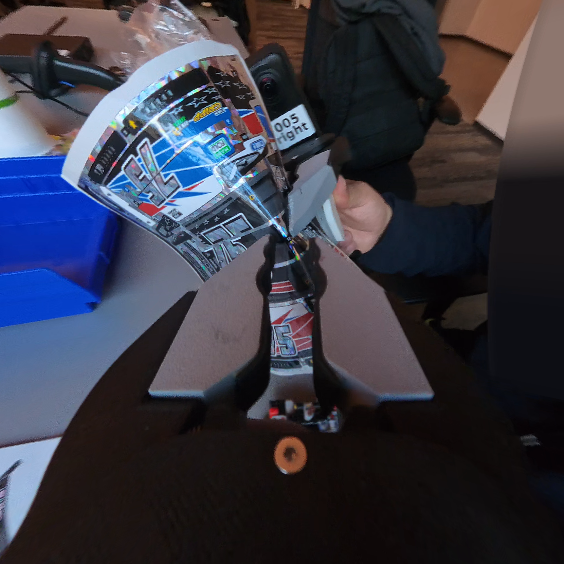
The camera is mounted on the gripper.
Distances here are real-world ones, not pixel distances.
distance from pixel (454,390) to pixel (433,163) is roughly 244.6 cm
Relative to the camera, pixel (79,172) sits at a depth of 12.5 cm.
When pixel (454,390) and pixel (23,459) are compared by distance to the camera, the closer is pixel (454,390).
The camera is separated from pixel (38,78) by 51.6 cm.
